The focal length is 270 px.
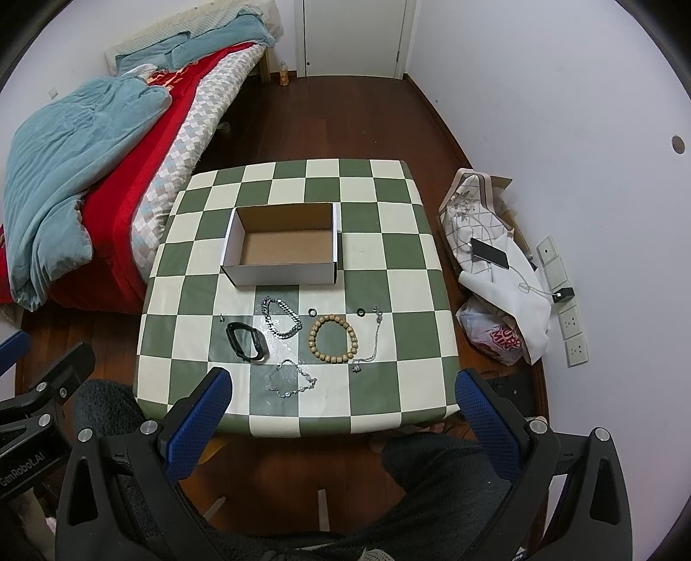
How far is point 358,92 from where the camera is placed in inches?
64.59

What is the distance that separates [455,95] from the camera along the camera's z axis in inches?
45.09

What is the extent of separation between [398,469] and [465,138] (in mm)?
1527

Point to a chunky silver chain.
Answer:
(282, 320)

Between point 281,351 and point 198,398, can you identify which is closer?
point 198,398

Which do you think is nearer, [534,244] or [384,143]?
[534,244]

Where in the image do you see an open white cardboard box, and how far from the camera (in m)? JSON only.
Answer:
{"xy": [283, 247], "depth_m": 0.482}

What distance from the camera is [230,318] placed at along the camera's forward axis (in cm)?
42.4

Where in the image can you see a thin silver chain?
(294, 379)

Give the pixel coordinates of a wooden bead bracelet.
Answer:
(333, 338)

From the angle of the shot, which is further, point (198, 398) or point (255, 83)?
point (255, 83)

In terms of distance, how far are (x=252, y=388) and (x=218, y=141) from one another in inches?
62.05

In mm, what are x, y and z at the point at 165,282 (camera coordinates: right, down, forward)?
(-354, -23, 445)

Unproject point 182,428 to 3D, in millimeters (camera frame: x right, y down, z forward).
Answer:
(-51, 43, 65)

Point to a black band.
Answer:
(246,340)

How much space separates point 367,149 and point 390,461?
141.5cm

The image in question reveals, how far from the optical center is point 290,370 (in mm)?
395

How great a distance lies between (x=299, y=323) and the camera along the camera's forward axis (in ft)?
1.392

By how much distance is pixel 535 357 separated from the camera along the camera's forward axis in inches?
27.10

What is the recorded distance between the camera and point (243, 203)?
20.76 inches

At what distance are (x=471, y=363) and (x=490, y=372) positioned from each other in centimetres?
8.8

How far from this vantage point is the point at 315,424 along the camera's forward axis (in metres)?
0.362

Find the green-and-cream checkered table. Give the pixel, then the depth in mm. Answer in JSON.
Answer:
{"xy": [410, 268], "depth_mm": 477}
